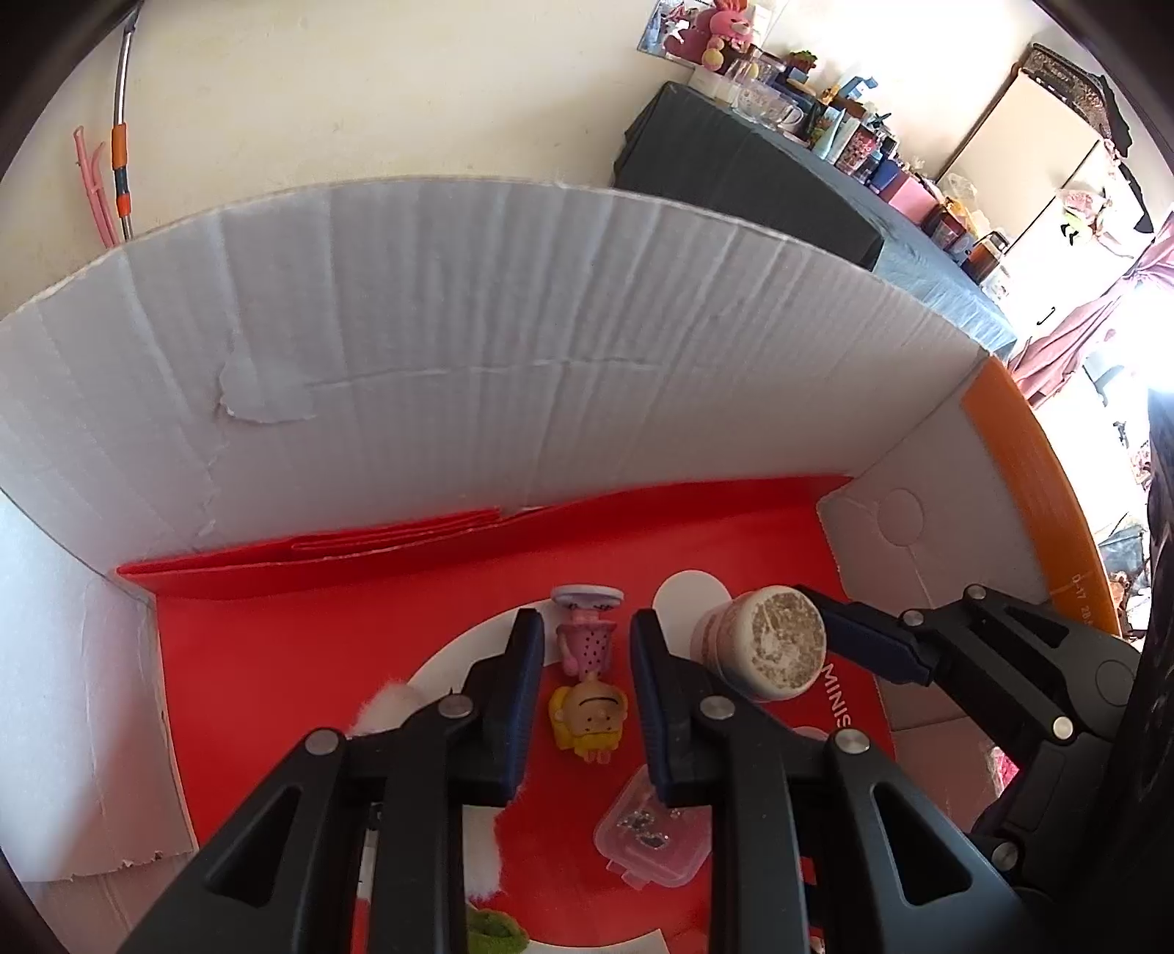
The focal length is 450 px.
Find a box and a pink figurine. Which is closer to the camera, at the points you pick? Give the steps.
Box: at (328, 359), depth ≈ 5.6 cm
Pink figurine: at (585, 641), depth ≈ 12.1 cm
Depths: 5.6 < 12.1
Closer to the camera: box
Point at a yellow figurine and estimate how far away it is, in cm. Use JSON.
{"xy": [588, 713], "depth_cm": 11.0}
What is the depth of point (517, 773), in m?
0.069
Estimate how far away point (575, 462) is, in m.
0.103
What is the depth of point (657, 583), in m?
0.146
